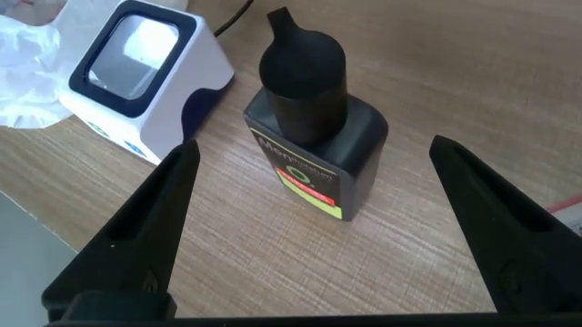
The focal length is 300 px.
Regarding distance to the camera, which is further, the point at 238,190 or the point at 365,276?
the point at 238,190

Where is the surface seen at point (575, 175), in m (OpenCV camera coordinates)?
(0.182, 0.009, 0.185)

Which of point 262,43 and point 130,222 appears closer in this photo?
point 130,222

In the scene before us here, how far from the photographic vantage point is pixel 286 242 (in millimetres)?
207

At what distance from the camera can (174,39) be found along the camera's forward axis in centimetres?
21.5

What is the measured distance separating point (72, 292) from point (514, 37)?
30.1 centimetres

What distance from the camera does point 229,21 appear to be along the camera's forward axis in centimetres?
28.1

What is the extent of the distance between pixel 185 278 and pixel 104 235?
0.504 ft

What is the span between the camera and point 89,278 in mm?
64

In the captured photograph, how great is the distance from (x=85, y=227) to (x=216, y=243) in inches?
4.63

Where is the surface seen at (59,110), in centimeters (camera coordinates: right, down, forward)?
(-20.8, -4.6, 27.1)

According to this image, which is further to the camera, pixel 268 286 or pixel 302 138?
pixel 268 286

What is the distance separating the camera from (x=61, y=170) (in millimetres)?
271

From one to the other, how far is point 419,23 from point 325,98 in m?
0.20

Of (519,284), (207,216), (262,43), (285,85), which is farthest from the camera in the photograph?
(262,43)

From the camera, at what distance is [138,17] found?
0.749ft

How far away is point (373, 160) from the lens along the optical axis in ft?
0.45

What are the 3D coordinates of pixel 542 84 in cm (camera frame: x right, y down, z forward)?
(18.2, -5.4, 20.9)

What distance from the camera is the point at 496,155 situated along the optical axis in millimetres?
199

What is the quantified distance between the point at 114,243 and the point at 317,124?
76 millimetres

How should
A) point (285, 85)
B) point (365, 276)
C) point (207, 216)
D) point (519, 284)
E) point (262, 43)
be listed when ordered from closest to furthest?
1. point (519, 284)
2. point (285, 85)
3. point (365, 276)
4. point (207, 216)
5. point (262, 43)

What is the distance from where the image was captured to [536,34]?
22.3cm

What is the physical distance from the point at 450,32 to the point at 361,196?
169 millimetres
